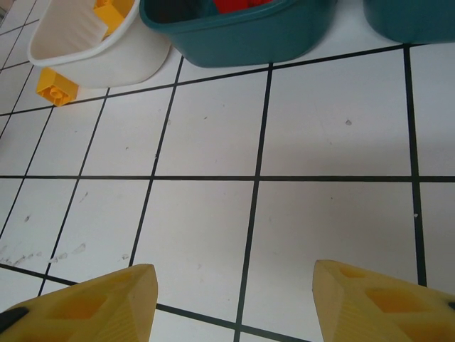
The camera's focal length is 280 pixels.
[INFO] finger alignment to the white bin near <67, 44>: Left: 20.1 cm; up: 6.2 cm.
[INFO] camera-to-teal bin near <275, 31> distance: 19.7 cm.
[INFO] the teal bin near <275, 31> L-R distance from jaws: Right: 3.1 cm.
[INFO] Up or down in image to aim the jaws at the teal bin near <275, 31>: Up.
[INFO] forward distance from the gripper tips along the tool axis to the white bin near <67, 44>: 30.9 cm.
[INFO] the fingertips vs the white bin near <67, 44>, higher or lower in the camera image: Lower.
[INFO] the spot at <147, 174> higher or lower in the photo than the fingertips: Higher.
